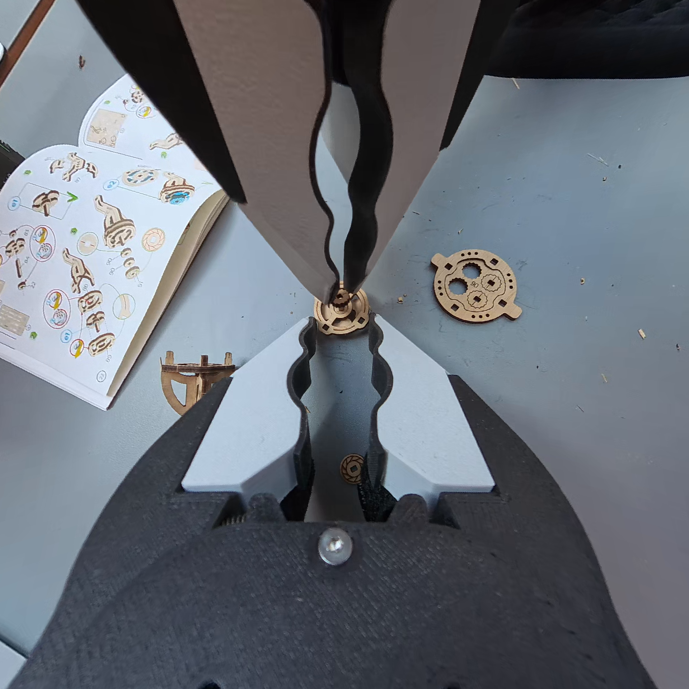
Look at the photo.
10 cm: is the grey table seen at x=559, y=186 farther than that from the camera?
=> Yep.
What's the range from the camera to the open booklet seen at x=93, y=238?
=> About 17.5 cm.
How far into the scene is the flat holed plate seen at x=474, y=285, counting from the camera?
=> About 15.2 cm.
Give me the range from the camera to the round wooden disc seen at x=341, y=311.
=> About 15.0 cm.
